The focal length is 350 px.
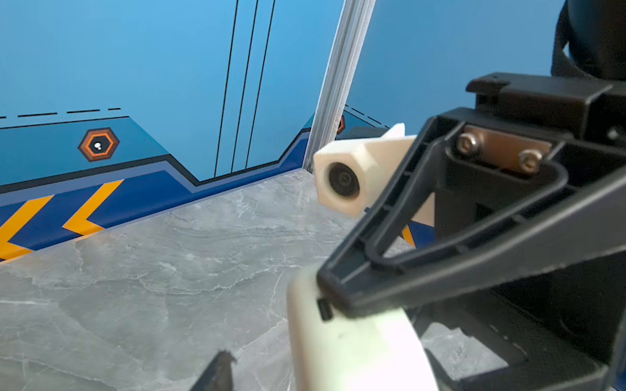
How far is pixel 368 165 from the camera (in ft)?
0.568

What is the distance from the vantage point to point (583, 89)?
0.101 m

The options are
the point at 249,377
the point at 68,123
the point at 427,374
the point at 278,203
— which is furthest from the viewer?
the point at 278,203

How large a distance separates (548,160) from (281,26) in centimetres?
56.5

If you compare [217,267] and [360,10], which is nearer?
[217,267]

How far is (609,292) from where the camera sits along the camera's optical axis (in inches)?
3.82

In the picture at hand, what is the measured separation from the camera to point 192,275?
1.525ft

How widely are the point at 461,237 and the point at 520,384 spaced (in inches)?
2.21

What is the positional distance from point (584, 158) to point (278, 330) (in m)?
0.396

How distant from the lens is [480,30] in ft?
1.819

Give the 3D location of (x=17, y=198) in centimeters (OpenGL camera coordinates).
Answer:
(-34.3, -0.1, -41.4)

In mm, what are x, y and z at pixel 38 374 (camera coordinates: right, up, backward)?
(-248, -151, -332)

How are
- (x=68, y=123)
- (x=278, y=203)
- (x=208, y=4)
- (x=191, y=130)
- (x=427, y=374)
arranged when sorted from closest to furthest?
1. (x=427, y=374)
2. (x=68, y=123)
3. (x=208, y=4)
4. (x=191, y=130)
5. (x=278, y=203)

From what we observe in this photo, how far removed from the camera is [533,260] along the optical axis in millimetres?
81

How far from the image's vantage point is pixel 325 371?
0.074 m

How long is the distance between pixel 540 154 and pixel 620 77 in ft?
0.264

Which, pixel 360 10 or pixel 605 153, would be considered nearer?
pixel 605 153

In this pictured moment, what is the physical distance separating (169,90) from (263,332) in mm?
330

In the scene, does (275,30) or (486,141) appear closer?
(486,141)

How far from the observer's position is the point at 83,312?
0.389 meters

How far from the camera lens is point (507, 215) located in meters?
0.083

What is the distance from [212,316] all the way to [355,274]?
1.251 ft

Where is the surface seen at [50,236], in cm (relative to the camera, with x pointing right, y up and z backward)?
(-34.2, -4.8, -46.6)
